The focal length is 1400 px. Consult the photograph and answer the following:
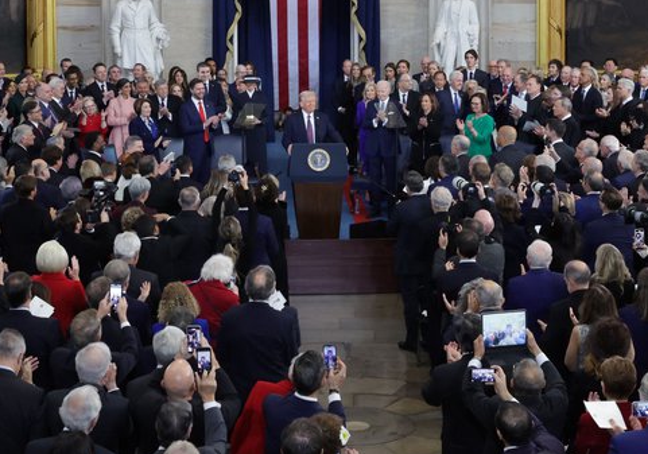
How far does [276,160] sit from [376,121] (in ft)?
11.0

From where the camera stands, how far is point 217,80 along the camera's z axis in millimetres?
20038

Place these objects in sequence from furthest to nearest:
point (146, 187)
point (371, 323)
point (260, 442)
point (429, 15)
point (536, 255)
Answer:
point (429, 15), point (371, 323), point (146, 187), point (536, 255), point (260, 442)

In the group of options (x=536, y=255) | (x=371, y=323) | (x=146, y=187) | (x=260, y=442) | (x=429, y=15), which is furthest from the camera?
(x=429, y=15)

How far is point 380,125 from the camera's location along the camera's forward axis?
18378 mm

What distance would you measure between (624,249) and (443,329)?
76.2 inches

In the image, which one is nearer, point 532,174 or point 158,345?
point 158,345

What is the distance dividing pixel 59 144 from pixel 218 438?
7895 mm

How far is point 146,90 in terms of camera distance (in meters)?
18.4

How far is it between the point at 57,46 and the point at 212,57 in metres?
2.59

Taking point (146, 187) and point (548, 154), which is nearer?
point (146, 187)

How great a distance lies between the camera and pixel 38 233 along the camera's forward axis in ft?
38.9

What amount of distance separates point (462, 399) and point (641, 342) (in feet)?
5.14

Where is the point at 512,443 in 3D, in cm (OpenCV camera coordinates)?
(92, 105, 681)

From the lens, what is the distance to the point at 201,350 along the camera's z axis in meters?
7.31

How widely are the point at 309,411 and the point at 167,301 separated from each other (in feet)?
5.45

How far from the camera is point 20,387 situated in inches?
296

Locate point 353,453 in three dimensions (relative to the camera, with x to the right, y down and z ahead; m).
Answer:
(0.14, 1.10, 6.82)

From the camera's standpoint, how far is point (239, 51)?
80.1ft

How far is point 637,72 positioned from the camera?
22944 mm

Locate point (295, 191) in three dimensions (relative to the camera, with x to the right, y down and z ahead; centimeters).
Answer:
(-33, -41, 1647)

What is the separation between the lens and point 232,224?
10977 mm

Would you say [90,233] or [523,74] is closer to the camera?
[90,233]
